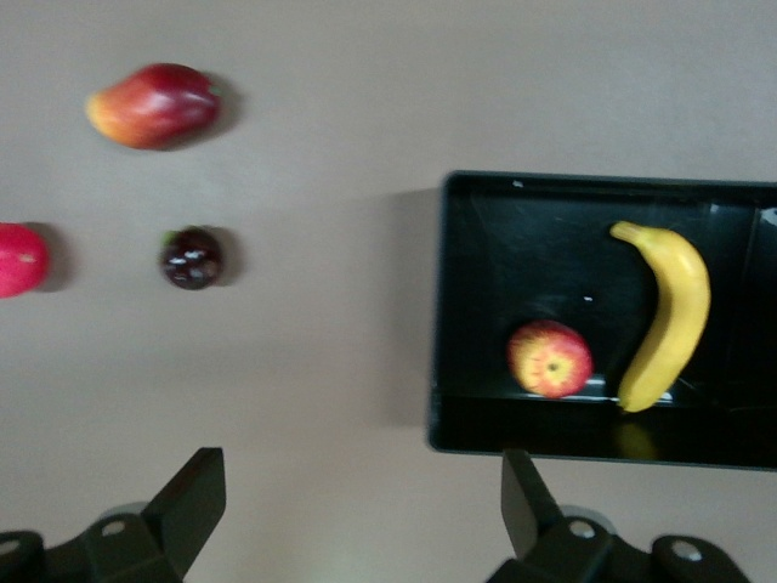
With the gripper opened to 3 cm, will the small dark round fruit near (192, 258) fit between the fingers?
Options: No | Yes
No
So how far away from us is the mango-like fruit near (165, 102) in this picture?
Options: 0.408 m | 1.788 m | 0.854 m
0.408 m
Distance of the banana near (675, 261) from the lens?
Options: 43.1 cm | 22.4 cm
43.1 cm
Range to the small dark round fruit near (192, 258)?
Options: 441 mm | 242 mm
441 mm
